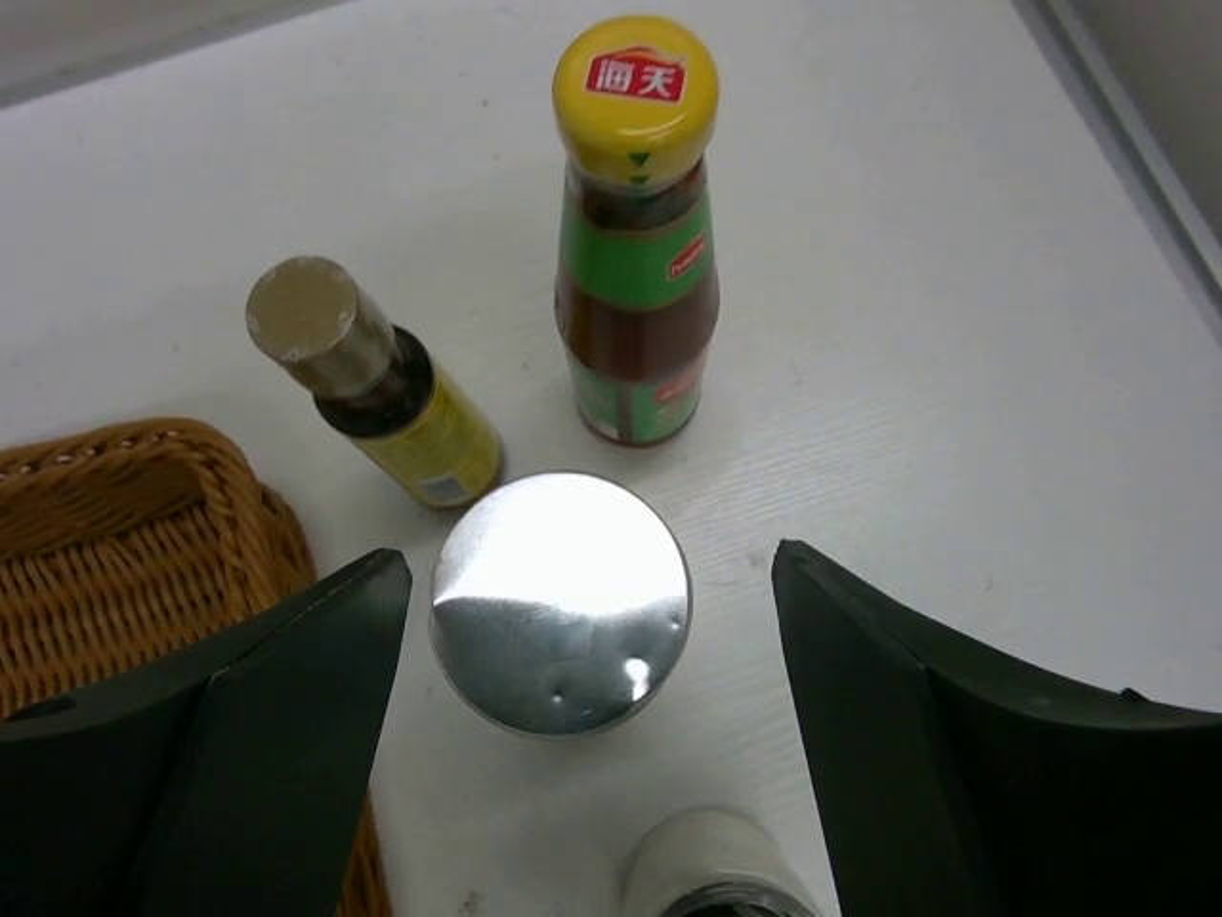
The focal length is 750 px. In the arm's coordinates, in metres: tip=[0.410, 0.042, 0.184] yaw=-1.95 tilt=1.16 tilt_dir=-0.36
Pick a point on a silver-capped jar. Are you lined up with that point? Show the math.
Silver-capped jar: pixel (562, 583)
Spot straight below the gripper: (595, 572)
Error right in the image ≈ -0.008 m
Error up in the image ≈ -0.002 m
Image right, in the arm's axes = (cos(yaw), sin(yaw)) = (cos(-1.95), sin(-1.95)) = (-0.370, -0.929)
Image up, in the arm's axes = (-sin(yaw), cos(yaw)) = (0.929, -0.370)
Move = error right × image right + error up × image up = -0.008 × (-0.370, -0.929) + (-0.002) × (0.929, -0.370) = (0.001, 0.008) m
New position = tip + move = (0.410, 0.042) + (0.001, 0.008) = (0.411, 0.050) m
Distance to move = √(0.001² + 0.008²) = 0.008 m
Lined up (within 0.02 m)? 0.008 < 0.02, so yes
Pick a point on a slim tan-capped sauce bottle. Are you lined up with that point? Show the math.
Slim tan-capped sauce bottle: pixel (379, 386)
Spot straight below the gripper: (595, 572)
Error right in the image ≈ -0.061 m
Error up in the image ≈ 0.056 m
Image right, in the arm's axes = (cos(yaw), sin(yaw)) = (cos(-1.95), sin(-1.95)) = (-0.370, -0.929)
Image up, in the arm's axes = (-sin(yaw), cos(yaw)) = (0.929, -0.370)
Move = error right × image right + error up × image up = -0.061 × (-0.370, -0.929) + 0.056 × (0.929, -0.370) = (0.075, 0.036) m
New position = tip + move = (0.410, 0.042) + (0.075, 0.036) = (0.485, 0.078) m
Distance to move = √(0.075² + 0.036²) = 0.083 m
Lined up (within 0.02 m)? 0.083 ≥ 0.02, so no
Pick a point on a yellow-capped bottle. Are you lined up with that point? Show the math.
Yellow-capped bottle: pixel (634, 85)
Spot straight below the gripper: (595, 572)
Error right in the image ≈ 0.012 m
Error up in the image ≈ 0.088 m
Image right, in the arm's axes = (cos(yaw), sin(yaw)) = (cos(-1.95), sin(-1.95)) = (-0.370, -0.929)
Image up, in the arm's axes = (-sin(yaw), cos(yaw)) = (0.929, -0.370)
Move = error right × image right + error up × image up = 0.012 × (-0.370, -0.929) + 0.088 × (0.929, -0.370) = (0.077, -0.044) m
New position = tip + move = (0.410, 0.042) + (0.077, -0.044) = (0.487, -0.002) m
Distance to move = √(0.077² + (-0.044)²) = 0.089 m
Lined up (within 0.02 m)? 0.089 ≥ 0.02, so no
